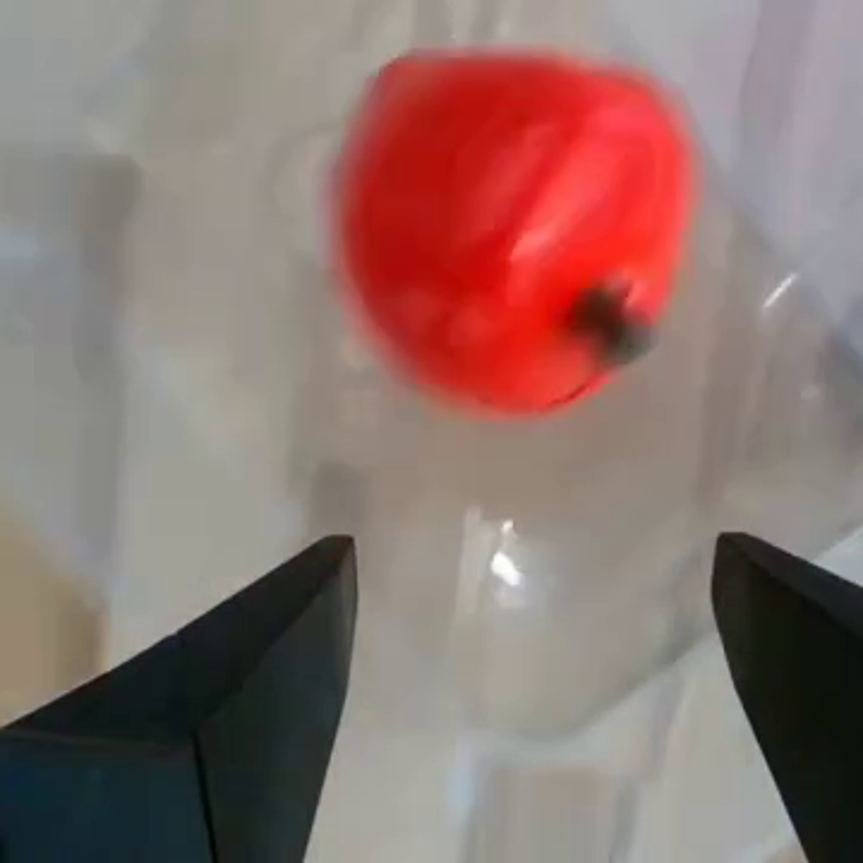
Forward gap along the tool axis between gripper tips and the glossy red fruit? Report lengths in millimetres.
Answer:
10 millimeters
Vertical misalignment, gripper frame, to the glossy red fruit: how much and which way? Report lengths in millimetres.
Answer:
up 52 millimeters
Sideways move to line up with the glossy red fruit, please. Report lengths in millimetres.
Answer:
left 5 millimeters
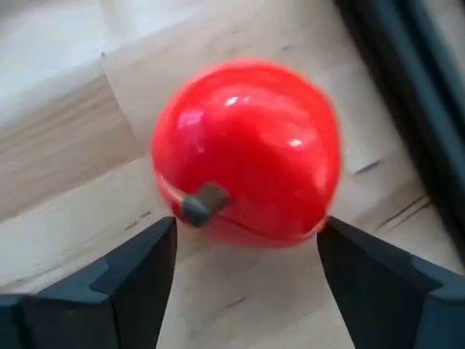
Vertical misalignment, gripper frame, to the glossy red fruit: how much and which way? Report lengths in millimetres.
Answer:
up 36 millimeters
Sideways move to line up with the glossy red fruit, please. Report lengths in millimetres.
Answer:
left 3 millimeters
